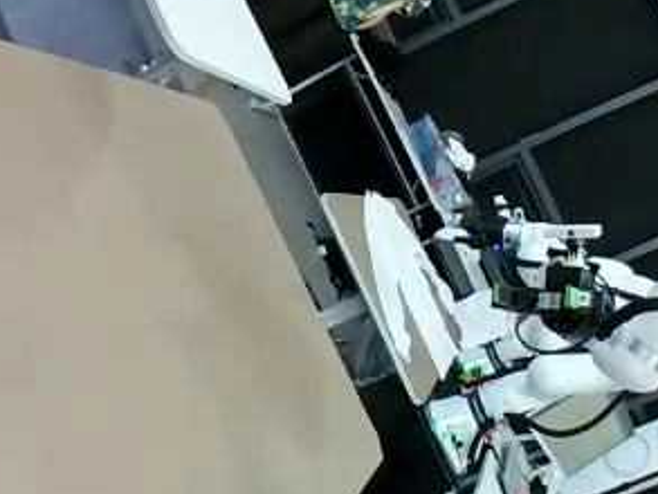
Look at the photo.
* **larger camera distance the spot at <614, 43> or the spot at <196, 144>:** the spot at <614, 43>
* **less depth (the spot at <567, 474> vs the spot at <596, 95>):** the spot at <567, 474>
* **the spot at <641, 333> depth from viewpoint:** 1040mm
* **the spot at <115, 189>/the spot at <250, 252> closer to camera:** the spot at <115, 189>
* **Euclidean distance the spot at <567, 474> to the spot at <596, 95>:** 2377mm
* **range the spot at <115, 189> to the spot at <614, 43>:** 4345mm
